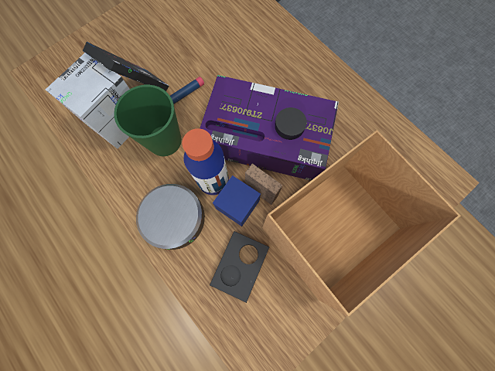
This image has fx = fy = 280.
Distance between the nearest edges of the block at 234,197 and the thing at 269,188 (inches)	0.2
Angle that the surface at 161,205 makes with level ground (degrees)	0
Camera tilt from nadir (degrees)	15
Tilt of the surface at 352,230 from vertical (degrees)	90
